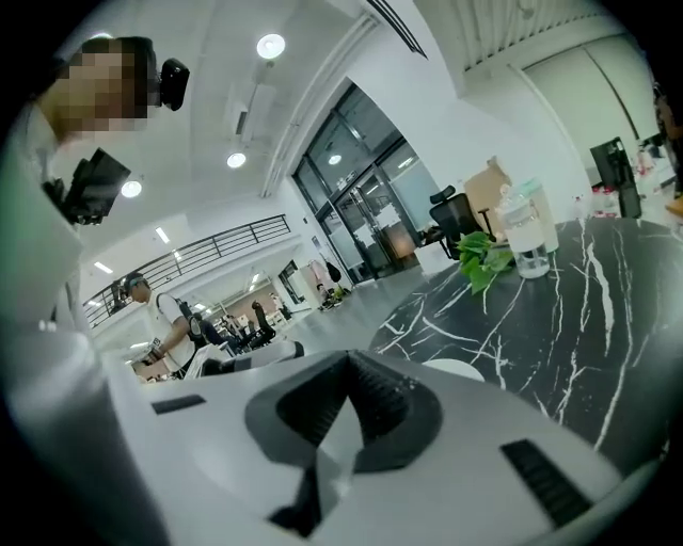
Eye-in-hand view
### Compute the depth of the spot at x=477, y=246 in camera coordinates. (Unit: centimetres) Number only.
46.0

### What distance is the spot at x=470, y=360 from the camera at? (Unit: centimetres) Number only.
21.0

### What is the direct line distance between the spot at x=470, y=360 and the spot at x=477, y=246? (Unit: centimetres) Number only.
42.7

